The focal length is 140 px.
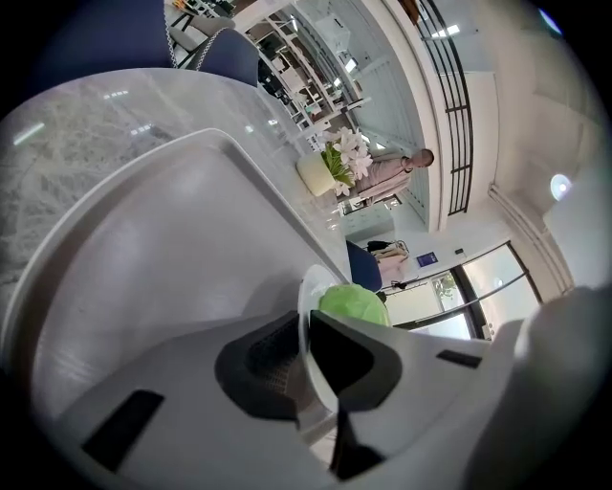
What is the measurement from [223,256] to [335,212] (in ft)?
1.951

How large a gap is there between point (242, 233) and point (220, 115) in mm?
203

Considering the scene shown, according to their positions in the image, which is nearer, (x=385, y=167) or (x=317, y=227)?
(x=317, y=227)

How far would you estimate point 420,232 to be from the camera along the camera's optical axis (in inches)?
116.01

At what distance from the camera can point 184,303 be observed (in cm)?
6.2

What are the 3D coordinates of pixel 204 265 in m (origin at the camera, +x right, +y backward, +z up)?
(-0.066, -0.082, -0.017)

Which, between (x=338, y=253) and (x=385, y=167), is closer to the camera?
(x=338, y=253)

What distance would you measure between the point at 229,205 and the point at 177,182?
0.159ft

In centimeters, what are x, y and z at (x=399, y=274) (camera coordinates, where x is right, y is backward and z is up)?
(189.7, -259.5, -70.6)

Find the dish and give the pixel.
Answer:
[315,286]

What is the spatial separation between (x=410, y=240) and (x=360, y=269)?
3.040 m

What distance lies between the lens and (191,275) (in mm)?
72

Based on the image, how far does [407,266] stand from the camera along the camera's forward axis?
2.643 metres

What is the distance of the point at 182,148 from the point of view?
85 millimetres

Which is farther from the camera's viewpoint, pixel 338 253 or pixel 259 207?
pixel 338 253

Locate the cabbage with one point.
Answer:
[355,304]

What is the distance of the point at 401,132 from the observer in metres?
2.423

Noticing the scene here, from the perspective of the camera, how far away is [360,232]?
3.554 metres

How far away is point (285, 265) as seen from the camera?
0.163 m
